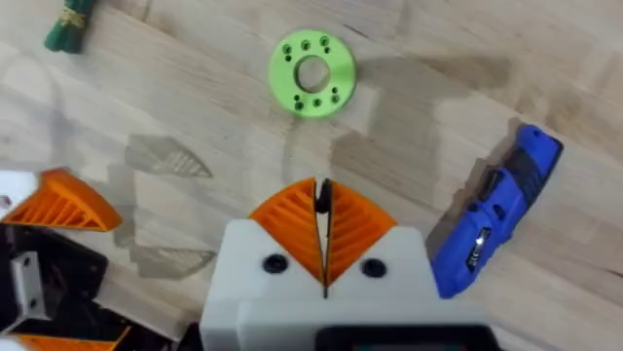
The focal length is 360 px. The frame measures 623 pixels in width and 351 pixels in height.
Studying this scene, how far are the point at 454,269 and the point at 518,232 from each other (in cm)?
9.4

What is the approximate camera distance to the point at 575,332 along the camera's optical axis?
0.42 meters

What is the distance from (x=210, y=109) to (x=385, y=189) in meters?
0.21

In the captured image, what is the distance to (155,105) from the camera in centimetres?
40.3

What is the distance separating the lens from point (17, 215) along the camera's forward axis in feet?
0.82

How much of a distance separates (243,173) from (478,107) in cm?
26.5

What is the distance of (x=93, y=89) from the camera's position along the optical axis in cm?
40.5

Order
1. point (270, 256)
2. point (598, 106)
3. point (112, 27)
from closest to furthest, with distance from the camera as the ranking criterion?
point (270, 256) < point (598, 106) < point (112, 27)

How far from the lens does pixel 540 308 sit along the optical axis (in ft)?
1.35

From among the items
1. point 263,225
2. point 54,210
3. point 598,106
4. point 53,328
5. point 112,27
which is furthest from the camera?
point 112,27

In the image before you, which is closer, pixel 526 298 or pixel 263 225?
pixel 263 225

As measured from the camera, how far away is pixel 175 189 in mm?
423

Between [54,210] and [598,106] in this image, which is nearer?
[54,210]

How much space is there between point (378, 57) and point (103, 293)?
1.484ft

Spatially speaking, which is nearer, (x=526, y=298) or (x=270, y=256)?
(x=270, y=256)

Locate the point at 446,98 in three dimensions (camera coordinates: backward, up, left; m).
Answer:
(-0.373, 0.074, -0.137)

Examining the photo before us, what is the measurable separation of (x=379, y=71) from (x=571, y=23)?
0.623 feet

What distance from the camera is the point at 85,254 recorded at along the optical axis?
442mm

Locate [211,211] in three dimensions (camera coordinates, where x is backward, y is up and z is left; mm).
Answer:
(-425, -49, 124)

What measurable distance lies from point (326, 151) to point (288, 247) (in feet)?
0.82

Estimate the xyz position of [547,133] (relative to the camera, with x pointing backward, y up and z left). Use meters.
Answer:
(-0.371, 0.038, -0.241)

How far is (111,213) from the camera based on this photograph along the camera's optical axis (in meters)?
0.26

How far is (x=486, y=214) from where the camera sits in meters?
0.36
